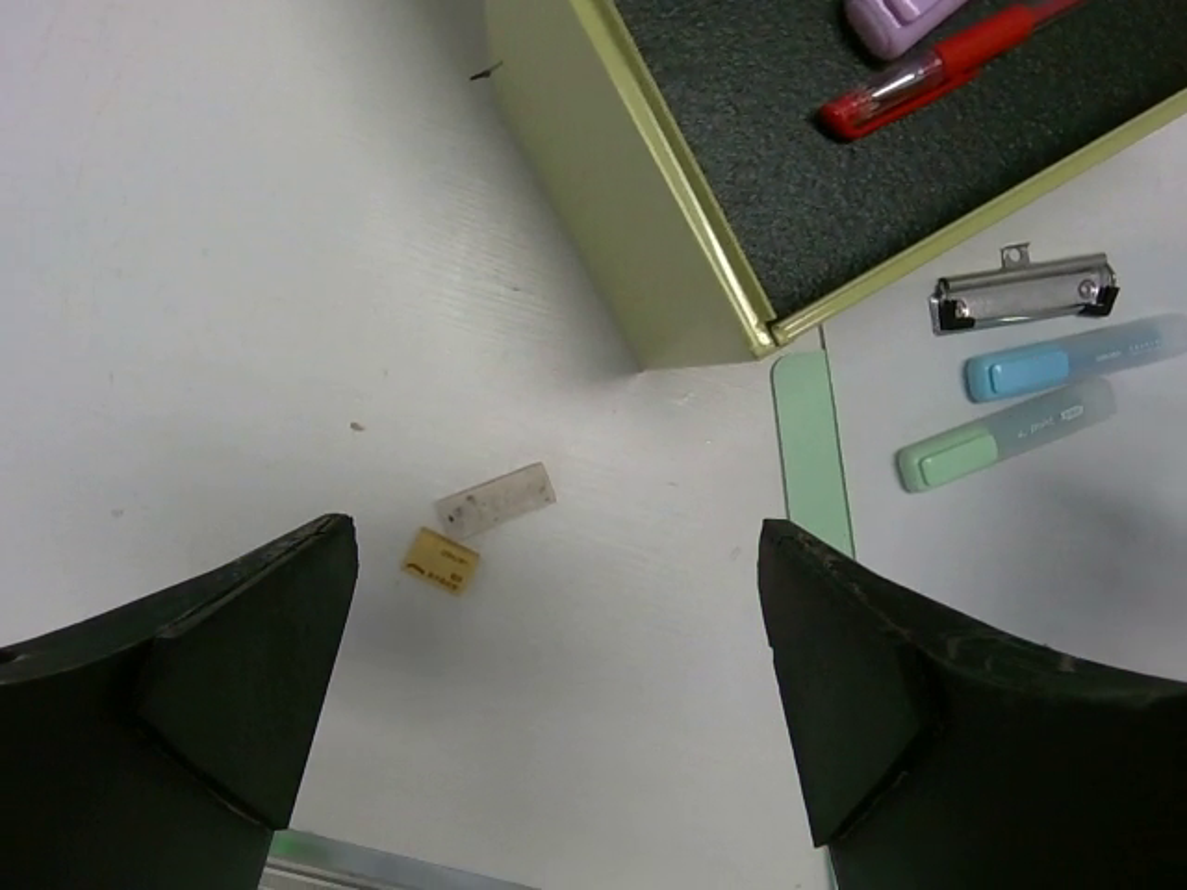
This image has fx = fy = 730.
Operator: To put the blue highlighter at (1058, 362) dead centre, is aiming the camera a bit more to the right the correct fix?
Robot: Yes.
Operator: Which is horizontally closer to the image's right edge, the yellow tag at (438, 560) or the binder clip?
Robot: The binder clip.
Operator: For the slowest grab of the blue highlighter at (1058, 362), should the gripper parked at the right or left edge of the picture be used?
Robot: Left.
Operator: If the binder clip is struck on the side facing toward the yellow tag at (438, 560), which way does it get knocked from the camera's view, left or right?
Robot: Right.
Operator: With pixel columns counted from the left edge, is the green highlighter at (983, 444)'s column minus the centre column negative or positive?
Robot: Positive.
